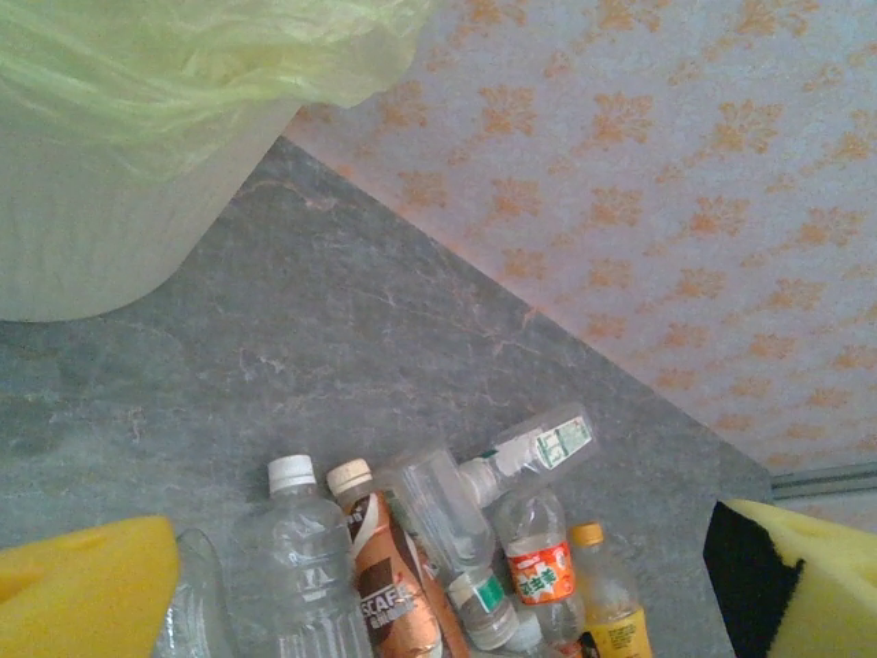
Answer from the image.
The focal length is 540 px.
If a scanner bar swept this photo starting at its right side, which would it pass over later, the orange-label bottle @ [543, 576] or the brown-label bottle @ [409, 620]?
The brown-label bottle
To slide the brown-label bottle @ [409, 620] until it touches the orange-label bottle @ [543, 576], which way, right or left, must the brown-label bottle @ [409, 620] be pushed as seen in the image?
Right
